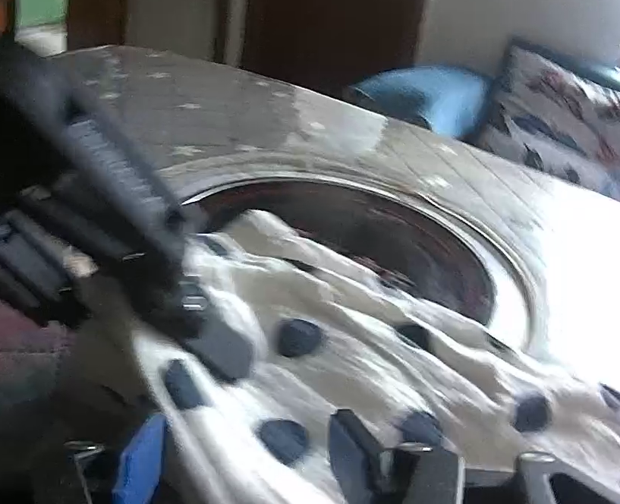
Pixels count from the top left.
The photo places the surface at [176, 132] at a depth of 547 millimetres.
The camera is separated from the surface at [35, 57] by 133 millimetres.
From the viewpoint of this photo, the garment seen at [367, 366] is 229 millimetres away.
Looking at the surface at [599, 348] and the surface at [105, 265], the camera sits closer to the surface at [105, 265].
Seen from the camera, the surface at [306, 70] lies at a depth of 2705 millimetres.
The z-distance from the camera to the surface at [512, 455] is 215 millimetres.
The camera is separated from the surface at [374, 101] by 1401 millimetres.
